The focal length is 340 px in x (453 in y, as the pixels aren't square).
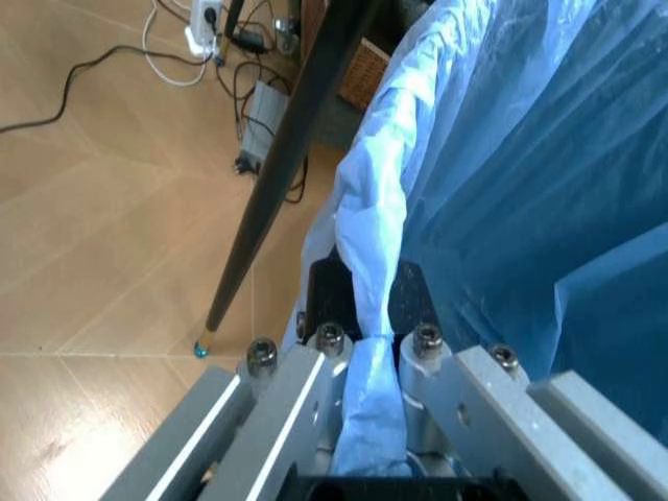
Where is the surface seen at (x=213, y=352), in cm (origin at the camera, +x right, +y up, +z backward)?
(-28.6, -17.7, -80.4)

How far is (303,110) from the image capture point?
0.416 m

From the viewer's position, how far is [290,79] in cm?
126.9

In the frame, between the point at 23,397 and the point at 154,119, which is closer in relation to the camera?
the point at 23,397

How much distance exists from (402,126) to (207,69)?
117.9cm

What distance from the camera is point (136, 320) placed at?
0.754 meters

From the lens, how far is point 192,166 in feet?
3.161

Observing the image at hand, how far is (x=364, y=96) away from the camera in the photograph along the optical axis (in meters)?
1.163

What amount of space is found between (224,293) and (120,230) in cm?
36.6

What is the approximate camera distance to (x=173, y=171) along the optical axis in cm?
93.2

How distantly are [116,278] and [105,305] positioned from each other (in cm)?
5.2

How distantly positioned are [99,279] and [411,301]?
2.781ft

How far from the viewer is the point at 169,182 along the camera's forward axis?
913mm

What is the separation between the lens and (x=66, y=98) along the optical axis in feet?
2.862

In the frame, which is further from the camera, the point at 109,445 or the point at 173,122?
the point at 173,122

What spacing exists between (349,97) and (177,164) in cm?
58.9

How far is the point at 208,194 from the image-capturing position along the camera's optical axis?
952 millimetres

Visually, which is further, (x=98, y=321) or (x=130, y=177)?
(x=130, y=177)

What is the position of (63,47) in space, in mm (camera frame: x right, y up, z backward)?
(-746, 427, -921)

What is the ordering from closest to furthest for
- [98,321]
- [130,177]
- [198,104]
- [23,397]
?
[23,397] < [98,321] < [130,177] < [198,104]

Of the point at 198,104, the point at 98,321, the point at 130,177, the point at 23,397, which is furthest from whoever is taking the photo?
the point at 198,104

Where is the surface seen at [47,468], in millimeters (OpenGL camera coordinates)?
(-517, -290, -605)

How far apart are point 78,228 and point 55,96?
30.3 centimetres
